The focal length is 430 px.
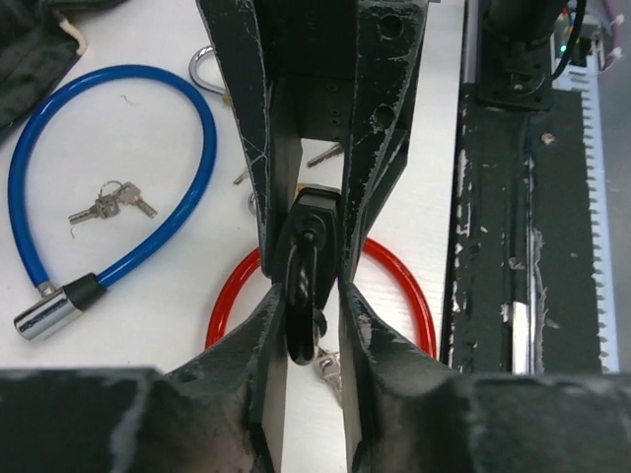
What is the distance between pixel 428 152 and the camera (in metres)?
0.381

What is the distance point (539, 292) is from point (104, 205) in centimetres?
35.9

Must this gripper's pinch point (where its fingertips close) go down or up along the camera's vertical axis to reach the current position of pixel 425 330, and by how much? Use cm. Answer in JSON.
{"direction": "down", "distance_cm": 5.1}

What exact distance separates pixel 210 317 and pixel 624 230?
34.6cm

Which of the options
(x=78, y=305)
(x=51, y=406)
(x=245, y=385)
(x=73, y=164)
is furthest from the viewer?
(x=73, y=164)

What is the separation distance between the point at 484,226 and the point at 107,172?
326 mm

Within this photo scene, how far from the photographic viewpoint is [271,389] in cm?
10.8

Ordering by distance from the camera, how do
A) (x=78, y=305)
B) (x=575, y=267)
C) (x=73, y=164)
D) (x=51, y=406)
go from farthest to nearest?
1. (x=73, y=164)
2. (x=575, y=267)
3. (x=78, y=305)
4. (x=51, y=406)

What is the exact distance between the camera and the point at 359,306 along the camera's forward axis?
11.8 cm

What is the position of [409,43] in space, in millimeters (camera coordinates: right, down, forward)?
(31, -63, 138)

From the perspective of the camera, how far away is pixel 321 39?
6.43 inches

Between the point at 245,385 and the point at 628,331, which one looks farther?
the point at 628,331

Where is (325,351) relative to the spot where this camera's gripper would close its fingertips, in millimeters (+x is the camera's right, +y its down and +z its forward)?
(8, 66, 166)

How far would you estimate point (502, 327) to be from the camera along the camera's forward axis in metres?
0.325

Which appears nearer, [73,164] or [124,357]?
[124,357]

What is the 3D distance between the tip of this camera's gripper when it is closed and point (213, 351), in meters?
0.064

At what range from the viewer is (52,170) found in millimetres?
370

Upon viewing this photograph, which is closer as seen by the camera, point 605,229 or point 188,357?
point 188,357

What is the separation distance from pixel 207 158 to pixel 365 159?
23.1cm

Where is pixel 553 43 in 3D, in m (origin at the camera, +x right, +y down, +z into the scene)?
(0.237, -0.192, 0.418)

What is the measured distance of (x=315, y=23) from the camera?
157 millimetres

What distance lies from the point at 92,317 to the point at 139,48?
265mm

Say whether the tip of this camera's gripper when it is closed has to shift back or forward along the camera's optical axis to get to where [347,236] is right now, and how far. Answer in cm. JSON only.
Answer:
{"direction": "forward", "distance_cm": 3.0}

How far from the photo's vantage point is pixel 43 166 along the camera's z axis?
37.2cm

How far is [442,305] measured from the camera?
1.088 feet

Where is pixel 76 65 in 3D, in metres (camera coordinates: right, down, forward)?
(-0.231, -0.165, 0.411)

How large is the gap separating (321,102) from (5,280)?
0.982 feet
